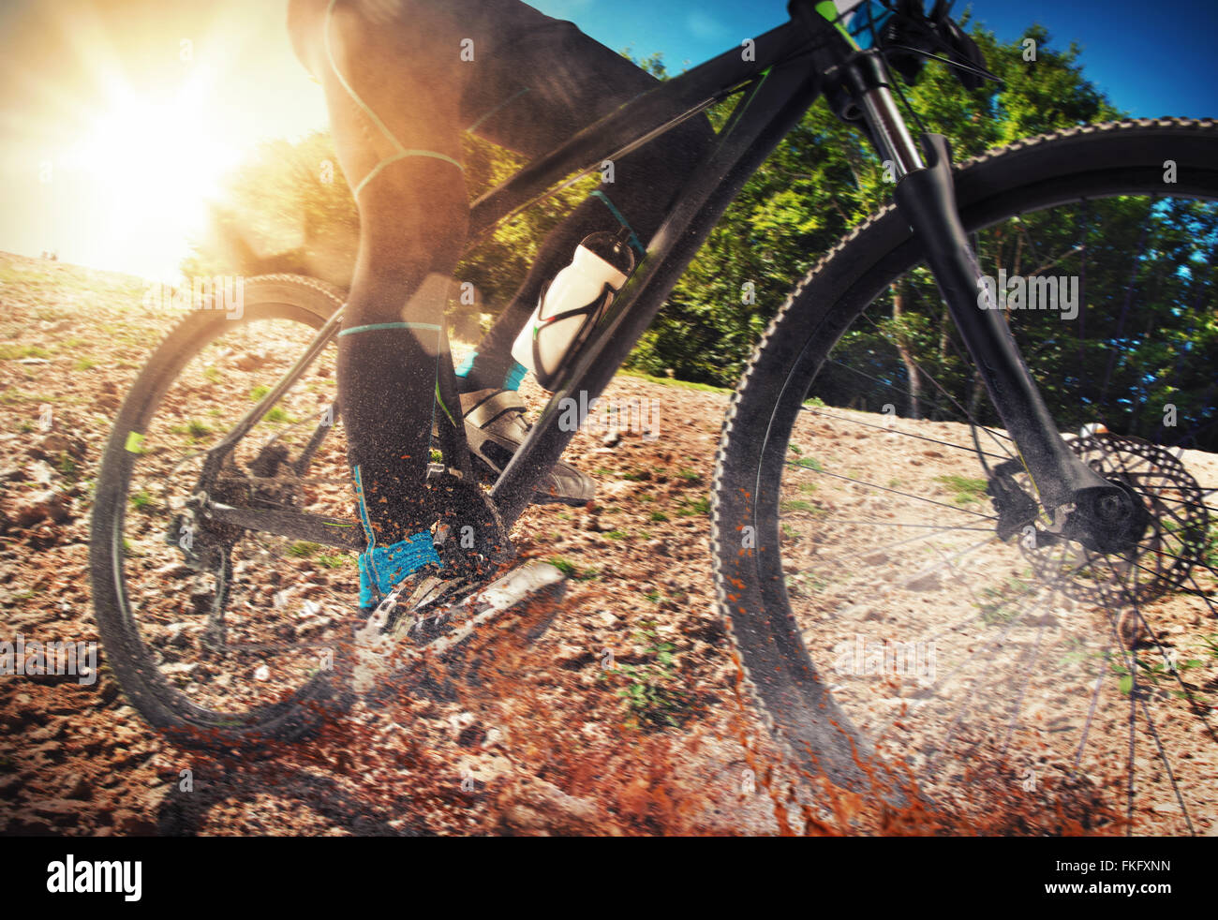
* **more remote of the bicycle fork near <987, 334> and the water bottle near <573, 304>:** water bottle
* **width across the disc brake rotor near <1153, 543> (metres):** 0.185
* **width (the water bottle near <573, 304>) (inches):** 2.8
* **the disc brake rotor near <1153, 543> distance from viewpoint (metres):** 0.681
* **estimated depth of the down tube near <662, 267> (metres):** 0.761
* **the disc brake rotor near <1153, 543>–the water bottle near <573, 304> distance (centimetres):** 62.0
